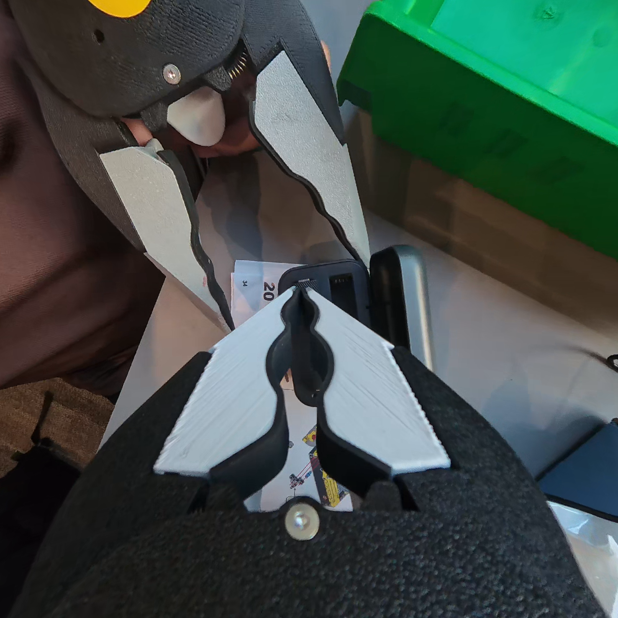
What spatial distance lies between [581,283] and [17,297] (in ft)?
1.123

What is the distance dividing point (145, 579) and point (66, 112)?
14.7 centimetres

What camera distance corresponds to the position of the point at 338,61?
19.8cm

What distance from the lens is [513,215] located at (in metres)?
0.193

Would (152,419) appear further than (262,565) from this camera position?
Yes

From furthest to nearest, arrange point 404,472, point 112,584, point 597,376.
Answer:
1. point 597,376
2. point 404,472
3. point 112,584

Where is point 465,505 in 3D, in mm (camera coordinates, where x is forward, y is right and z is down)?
(56, 29, 37)

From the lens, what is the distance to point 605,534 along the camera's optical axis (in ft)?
0.472

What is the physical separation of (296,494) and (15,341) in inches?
8.39

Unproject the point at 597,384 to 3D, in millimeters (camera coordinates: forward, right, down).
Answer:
(195, 182, 48)

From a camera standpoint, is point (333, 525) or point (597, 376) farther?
point (597, 376)

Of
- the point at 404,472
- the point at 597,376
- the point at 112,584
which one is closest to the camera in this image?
the point at 112,584

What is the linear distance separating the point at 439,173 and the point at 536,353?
0.129 m

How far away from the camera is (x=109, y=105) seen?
11.3 cm

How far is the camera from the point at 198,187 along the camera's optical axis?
22.4cm

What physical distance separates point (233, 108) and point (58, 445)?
4.392 ft

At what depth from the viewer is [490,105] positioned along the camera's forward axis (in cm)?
11.2

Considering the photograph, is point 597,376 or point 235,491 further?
point 597,376

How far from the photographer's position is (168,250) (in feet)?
0.465

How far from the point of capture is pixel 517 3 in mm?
182

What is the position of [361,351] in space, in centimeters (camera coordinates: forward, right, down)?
(9.6, 1.6, 1.4)

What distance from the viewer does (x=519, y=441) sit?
0.669 feet

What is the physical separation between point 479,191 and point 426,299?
0.119 m
